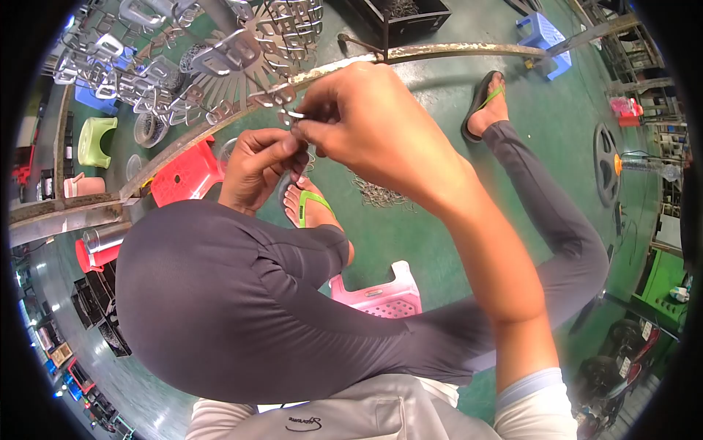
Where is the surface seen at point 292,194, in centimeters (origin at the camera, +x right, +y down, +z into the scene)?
(-15.4, -5.8, 54.1)

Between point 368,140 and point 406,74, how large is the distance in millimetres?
565

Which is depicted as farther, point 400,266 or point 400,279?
point 400,266

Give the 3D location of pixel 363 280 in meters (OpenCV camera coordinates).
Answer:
(0.025, 0.176, 0.623)

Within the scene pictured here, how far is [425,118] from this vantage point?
0.14 metres

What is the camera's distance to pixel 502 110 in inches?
19.10

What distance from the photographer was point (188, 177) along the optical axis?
1.510ft

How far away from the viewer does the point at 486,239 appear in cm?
15.1

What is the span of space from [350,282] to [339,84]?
556 mm

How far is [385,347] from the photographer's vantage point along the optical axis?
322 mm

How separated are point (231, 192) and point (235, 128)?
427 mm

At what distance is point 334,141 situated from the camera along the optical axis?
0.15 m

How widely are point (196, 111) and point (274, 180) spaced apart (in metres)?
0.16

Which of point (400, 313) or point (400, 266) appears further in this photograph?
point (400, 266)

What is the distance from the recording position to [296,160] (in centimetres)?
24.8

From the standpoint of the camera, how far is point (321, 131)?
161 mm

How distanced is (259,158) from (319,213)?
0.30 m

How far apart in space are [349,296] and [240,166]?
0.40 meters

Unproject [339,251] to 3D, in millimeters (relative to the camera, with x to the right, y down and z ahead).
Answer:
(-31, 68, 453)

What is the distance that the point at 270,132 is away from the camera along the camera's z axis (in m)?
0.23
